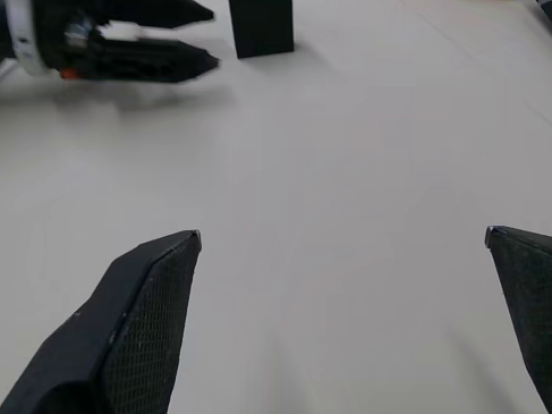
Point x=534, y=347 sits 0.081 m from the camera.
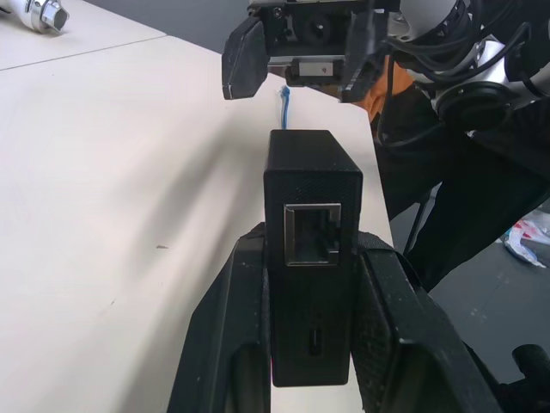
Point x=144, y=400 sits 0.130 m from the camera.
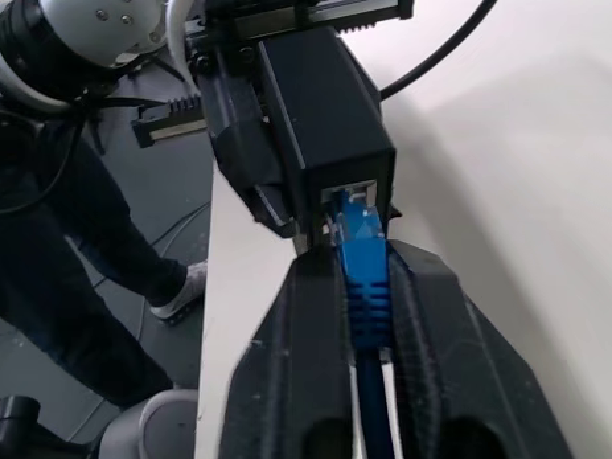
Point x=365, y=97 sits 0.112 m from the camera.
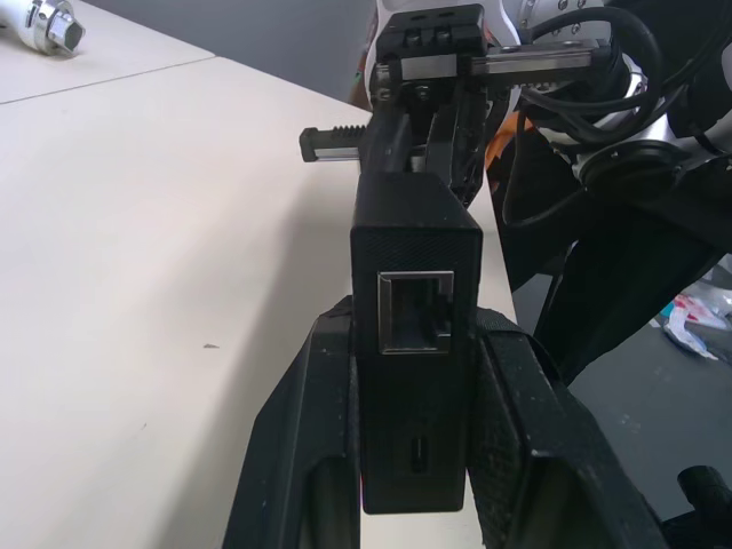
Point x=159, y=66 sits 0.446 m from the camera.
